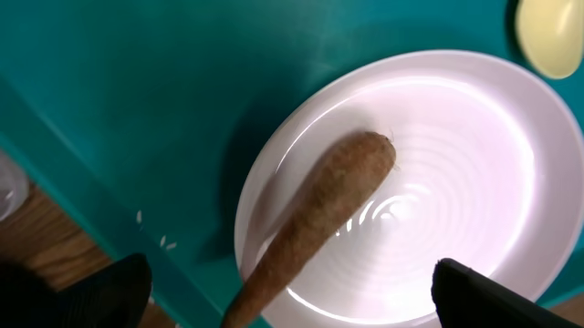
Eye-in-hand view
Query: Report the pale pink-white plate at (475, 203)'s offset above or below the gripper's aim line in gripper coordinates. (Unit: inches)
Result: down 1 in
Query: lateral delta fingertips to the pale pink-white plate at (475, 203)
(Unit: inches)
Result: right 4 in
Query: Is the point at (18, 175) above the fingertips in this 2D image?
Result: yes
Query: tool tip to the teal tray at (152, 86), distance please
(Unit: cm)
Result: approx. 11 cm
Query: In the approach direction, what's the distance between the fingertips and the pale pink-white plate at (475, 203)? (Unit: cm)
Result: approx. 7 cm
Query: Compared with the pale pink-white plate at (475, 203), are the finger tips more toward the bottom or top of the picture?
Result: bottom
